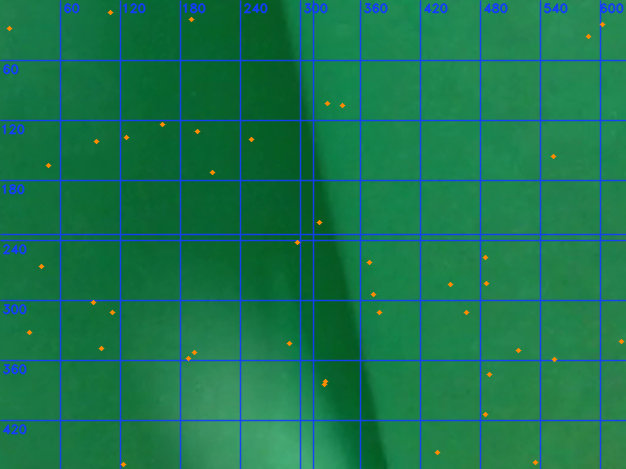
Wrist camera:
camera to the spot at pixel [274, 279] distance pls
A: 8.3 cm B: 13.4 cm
A: 8.3 cm
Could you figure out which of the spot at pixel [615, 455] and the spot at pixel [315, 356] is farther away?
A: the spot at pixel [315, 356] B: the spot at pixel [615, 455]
A: the spot at pixel [315, 356]
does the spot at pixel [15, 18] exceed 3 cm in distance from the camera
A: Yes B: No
A: Yes
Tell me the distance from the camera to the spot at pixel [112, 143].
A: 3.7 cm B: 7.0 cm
B: 7.0 cm
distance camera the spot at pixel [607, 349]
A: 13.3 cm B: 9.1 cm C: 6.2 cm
C: 6.2 cm
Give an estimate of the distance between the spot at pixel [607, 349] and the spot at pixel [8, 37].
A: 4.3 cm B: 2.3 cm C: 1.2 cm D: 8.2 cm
A: 4.3 cm
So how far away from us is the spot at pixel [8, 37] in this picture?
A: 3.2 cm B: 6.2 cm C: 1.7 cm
B: 6.2 cm
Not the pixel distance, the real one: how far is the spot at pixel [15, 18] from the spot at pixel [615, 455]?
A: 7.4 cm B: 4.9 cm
B: 4.9 cm
